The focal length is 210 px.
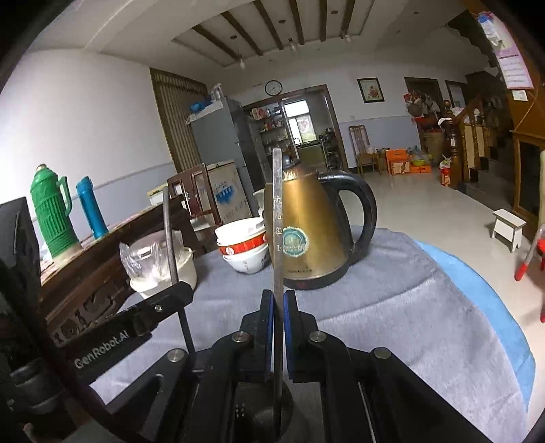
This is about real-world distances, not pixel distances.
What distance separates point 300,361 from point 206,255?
625 mm

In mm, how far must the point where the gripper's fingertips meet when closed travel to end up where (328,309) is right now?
215

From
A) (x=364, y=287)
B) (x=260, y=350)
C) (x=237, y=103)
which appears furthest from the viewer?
(x=237, y=103)

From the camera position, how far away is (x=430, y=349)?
18.2 centimetres

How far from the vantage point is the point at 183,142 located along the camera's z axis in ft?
7.867

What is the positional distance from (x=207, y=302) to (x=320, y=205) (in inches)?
11.81

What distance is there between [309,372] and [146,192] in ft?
7.256

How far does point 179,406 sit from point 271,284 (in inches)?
14.81

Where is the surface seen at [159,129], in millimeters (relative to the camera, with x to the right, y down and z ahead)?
(-1380, -1316, 1953)

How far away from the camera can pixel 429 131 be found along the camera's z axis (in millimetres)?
3116

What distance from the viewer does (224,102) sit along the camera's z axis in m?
2.295

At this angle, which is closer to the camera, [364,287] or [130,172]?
[364,287]

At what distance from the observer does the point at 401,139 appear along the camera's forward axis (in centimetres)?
348.2

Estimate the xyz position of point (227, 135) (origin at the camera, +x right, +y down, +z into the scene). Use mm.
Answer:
(-652, -1398, 2501)

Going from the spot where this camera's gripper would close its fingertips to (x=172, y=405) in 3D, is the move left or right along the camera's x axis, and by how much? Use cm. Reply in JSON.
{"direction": "left", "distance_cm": 3.4}

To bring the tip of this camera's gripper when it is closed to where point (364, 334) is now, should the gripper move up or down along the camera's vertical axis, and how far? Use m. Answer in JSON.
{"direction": "down", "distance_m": 0.092}

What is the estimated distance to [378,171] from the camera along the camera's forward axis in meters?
3.676

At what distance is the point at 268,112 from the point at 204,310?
4.610 m

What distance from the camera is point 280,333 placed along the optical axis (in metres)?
0.113

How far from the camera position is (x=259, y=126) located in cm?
408.6

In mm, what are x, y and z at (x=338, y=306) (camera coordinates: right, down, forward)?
(100, 106, 313)

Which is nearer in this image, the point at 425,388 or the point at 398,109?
the point at 425,388

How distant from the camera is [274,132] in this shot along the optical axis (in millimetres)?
4136

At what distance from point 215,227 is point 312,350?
1492 mm

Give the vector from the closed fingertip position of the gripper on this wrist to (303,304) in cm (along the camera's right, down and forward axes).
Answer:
(4.6, 7.2, 21.6)

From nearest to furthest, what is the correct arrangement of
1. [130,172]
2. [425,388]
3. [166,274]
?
[425,388]
[166,274]
[130,172]

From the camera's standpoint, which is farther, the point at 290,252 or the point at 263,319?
the point at 290,252
